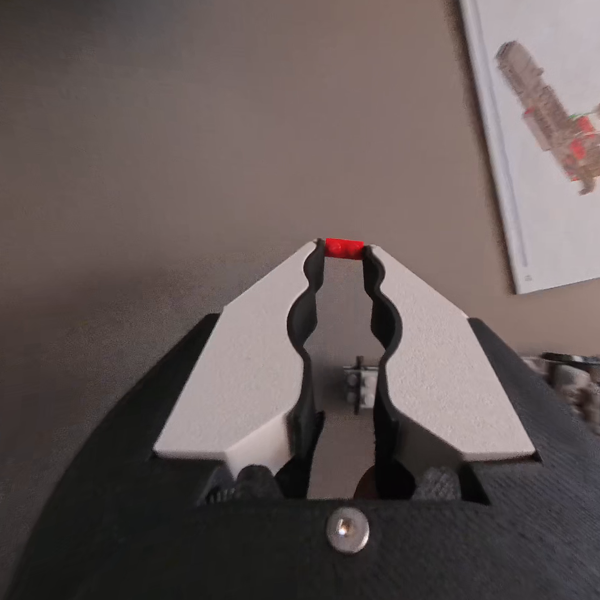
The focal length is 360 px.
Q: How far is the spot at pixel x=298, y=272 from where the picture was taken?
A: roughly 0.114 metres
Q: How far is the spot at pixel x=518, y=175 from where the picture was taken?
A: roughly 0.169 metres
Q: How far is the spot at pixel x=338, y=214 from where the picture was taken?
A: roughly 0.180 metres
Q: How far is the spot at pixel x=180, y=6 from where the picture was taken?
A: roughly 0.182 metres
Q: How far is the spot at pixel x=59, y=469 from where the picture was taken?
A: roughly 0.198 metres
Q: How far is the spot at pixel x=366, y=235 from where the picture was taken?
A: roughly 0.179 metres
